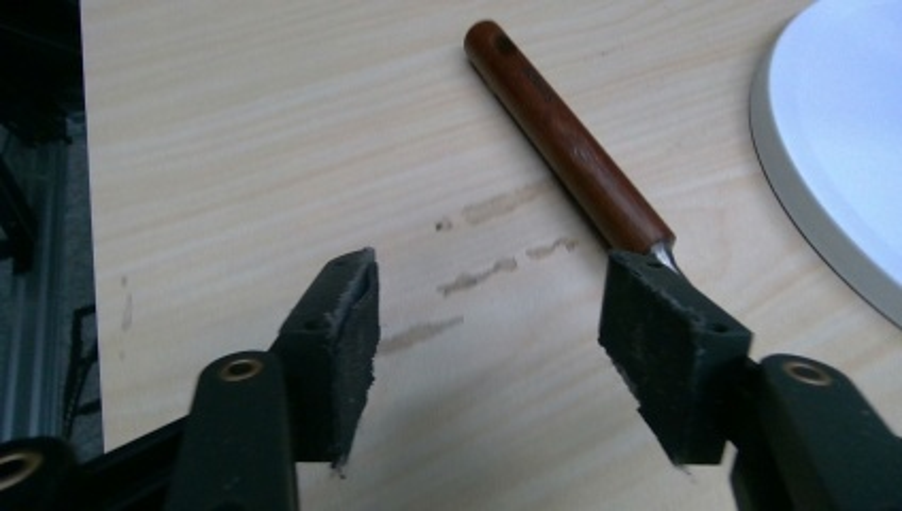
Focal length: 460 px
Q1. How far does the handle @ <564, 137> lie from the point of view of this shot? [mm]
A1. 168 millimeters

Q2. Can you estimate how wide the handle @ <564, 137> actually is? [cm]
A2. 1.8 centimeters

